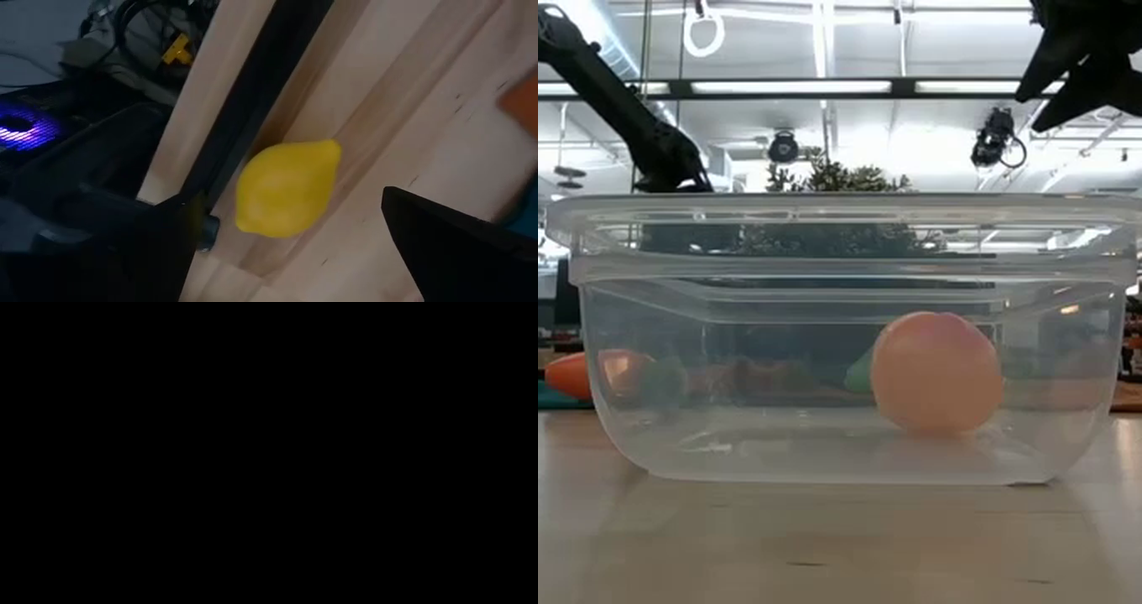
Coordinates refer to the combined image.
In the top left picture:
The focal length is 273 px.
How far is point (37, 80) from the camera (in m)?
0.979
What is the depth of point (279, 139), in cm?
14.4
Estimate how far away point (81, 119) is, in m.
0.602
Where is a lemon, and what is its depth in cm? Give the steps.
Location: (286, 186)
Opposite edges: (235, 188), (333, 188)
Size in pixels = 333 - 235 = 98 px
Physical size ~ 4.5 cm
Distance from the camera = focal length * physical size / size in pixels = 273 * 4.5 / 98 = 12.5 cm
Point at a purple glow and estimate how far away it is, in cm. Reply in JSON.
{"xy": [21, 135], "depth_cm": 48.2}
